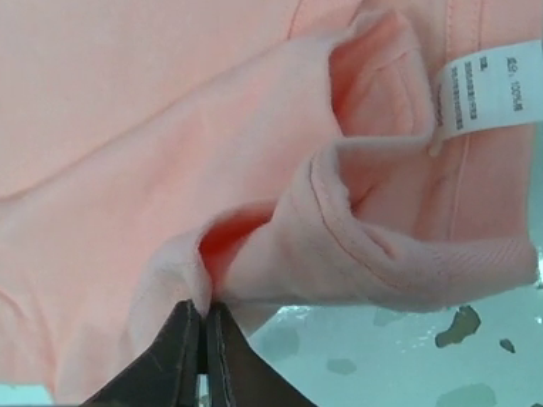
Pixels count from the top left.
**gripper to the collar: go left or go right?**
right

**How much distance separates the camera from the collar (inches)?**
5.5 inches

**How far must the jaws travel forward to reach the level of the white label (inches)?**
2.6 inches

